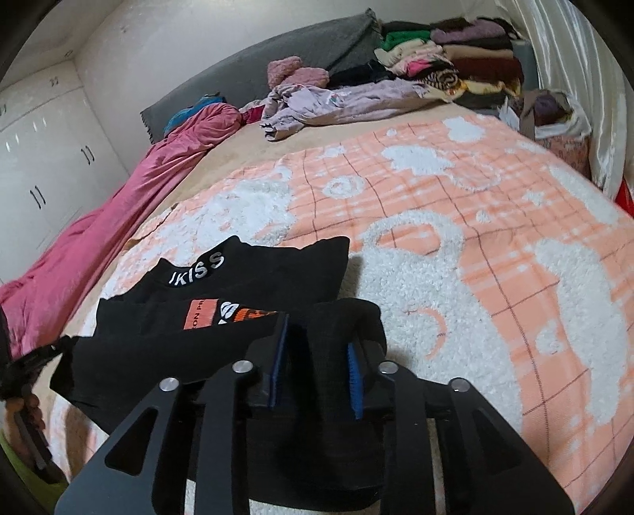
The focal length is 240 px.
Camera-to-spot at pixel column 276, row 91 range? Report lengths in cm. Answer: roughly 83.6 centimeters
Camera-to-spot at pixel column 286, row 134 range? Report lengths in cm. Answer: roughly 70.3 centimeters
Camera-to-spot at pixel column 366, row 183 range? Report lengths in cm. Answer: roughly 32.0 centimeters
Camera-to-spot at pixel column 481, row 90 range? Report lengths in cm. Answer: roughly 88.2 centimeters
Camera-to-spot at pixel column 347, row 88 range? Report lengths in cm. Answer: roughly 121.1 centimeters
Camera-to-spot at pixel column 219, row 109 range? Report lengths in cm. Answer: roughly 126.8 centimeters
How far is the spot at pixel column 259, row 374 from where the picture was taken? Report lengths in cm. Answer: roughly 7.6 centimeters
